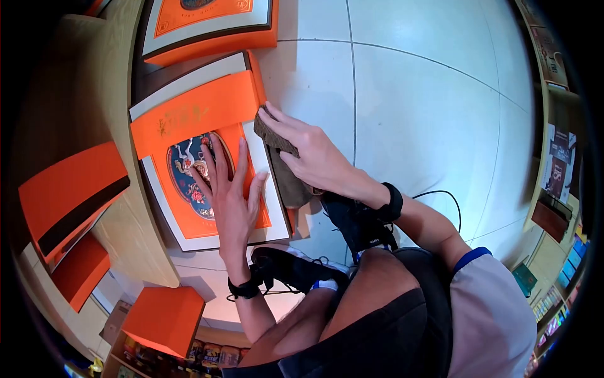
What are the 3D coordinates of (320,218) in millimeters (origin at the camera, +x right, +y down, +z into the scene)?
(50, 68, 478)

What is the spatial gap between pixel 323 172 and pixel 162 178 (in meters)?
0.31

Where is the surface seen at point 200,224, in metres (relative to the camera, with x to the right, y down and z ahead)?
(-0.204, 0.069, 0.355)

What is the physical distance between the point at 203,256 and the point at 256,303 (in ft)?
0.96

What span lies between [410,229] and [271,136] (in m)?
0.27

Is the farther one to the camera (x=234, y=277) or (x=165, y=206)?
(x=165, y=206)

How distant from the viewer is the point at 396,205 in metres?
0.26

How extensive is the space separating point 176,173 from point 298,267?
354mm

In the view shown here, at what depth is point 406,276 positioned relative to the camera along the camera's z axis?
0.589 ft

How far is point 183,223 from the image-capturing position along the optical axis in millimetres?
352

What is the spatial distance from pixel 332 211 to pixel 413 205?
179 millimetres

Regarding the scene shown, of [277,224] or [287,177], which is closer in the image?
[287,177]

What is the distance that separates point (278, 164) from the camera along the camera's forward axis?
0.31m

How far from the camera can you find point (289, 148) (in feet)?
0.85

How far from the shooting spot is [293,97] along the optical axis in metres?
0.37

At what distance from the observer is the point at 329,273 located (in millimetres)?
433

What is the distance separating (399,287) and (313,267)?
312 mm

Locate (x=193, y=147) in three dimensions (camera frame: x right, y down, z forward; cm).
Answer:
(-18.6, -7.5, 29.6)

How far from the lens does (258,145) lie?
29.9 centimetres

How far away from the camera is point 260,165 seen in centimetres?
30.9
